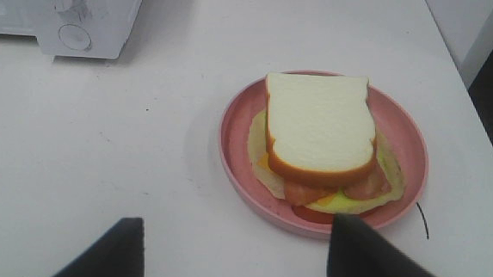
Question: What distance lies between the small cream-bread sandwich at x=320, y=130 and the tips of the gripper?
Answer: Estimated at 296 mm.

